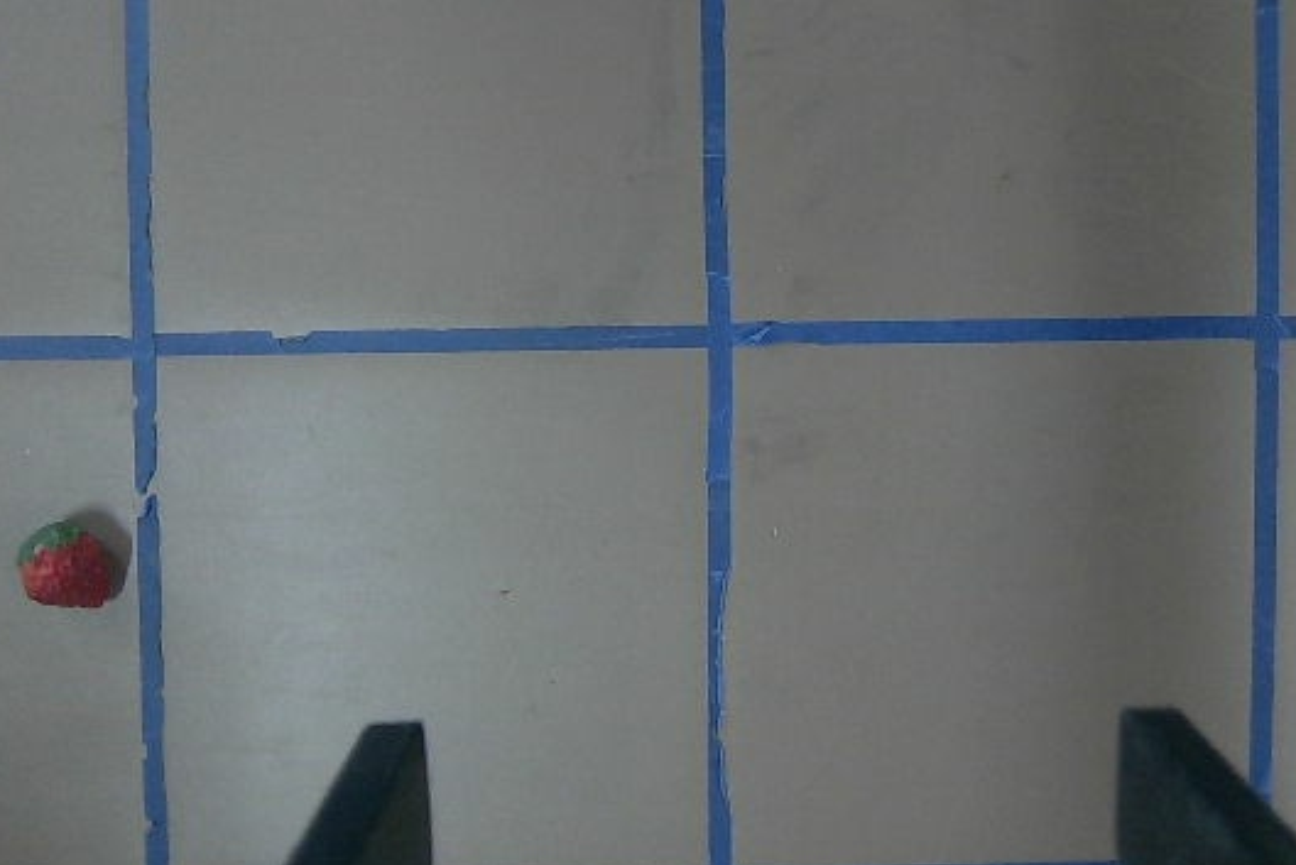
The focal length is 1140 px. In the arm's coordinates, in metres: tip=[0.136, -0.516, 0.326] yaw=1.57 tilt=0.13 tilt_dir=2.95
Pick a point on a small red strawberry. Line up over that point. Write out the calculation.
Small red strawberry: pixel (64, 564)
Going straight down, the gripper lands at: (697, 489)
Error right in the image: about -0.259 m
Error up in the image: about -0.022 m
Image right, in the arm's axes = (cos(yaw), sin(yaw)) = (cos(1.57), sin(1.57)) = (0.001, 1.000)
Image up, in the arm's axes = (-sin(yaw), cos(yaw)) = (-1.000, 0.001)
Move = error right * image right + error up * image up = -0.259 * (0.001, 1.000) + (-0.022) * (-1.000, 0.001) = (0.022, -0.259) m
New position = tip + move = (0.136, -0.516) + (0.022, -0.259) = (0.158, -0.775) m
Distance to move = sqrt(0.022^2 + (-0.259)^2) = 0.260 m
Lined up before the move (within 0.02 m)? 0.260 >= 0.02, so no
